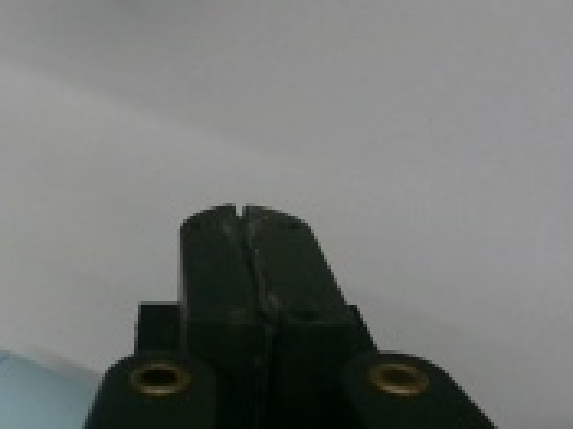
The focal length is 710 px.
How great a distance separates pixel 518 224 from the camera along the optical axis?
181 mm

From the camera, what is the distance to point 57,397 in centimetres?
11.8

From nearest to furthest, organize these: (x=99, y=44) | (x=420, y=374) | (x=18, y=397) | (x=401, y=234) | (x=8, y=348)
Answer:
(x=420, y=374)
(x=18, y=397)
(x=8, y=348)
(x=401, y=234)
(x=99, y=44)

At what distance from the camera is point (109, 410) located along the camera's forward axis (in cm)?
6.4

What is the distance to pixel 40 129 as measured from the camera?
0.18 meters

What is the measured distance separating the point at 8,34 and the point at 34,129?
0.119 feet

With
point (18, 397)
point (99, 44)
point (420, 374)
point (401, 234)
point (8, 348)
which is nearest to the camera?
point (420, 374)

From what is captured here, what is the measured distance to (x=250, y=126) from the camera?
0.19 m

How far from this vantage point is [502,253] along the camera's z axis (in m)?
0.18

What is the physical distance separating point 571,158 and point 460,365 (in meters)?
0.07

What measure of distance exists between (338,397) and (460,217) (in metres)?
0.11

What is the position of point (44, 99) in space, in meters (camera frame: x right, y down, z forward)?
(-0.066, -0.031, 0.187)

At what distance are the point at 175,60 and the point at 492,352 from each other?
0.11m

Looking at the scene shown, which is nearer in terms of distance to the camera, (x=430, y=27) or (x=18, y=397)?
(x=18, y=397)

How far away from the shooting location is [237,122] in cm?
18.9

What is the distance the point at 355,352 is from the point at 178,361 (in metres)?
0.02

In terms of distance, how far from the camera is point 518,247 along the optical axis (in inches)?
7.01

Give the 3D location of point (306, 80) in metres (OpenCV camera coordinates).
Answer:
(0.005, -0.037, 0.198)

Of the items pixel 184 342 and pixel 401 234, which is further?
pixel 401 234

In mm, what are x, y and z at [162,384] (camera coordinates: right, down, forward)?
(-13, 17, 71)

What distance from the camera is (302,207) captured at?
178mm

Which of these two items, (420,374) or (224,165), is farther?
(224,165)

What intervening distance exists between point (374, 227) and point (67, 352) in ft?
0.26
